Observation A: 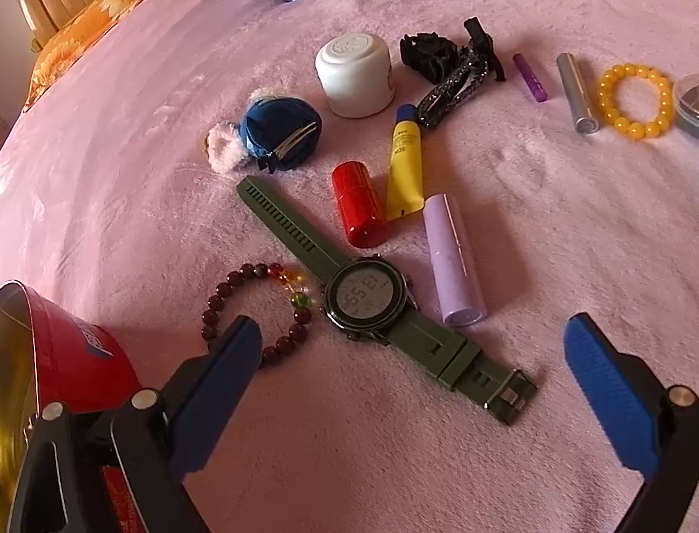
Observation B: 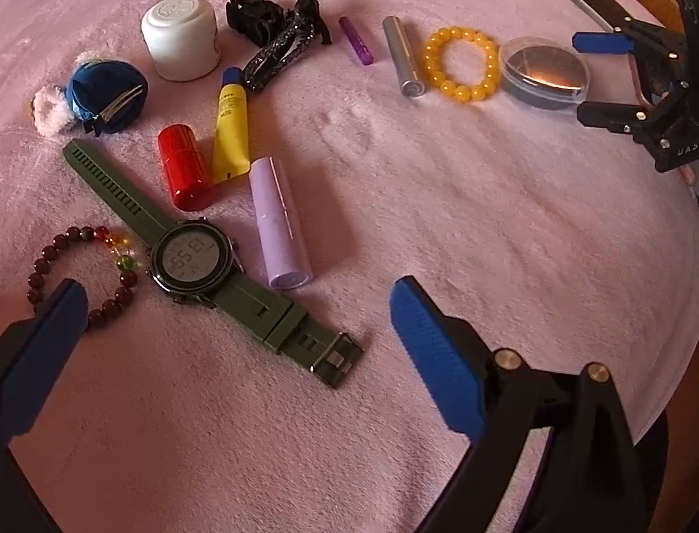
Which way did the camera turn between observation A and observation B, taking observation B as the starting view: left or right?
left
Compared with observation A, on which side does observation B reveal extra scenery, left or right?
right
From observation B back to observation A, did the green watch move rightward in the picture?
yes
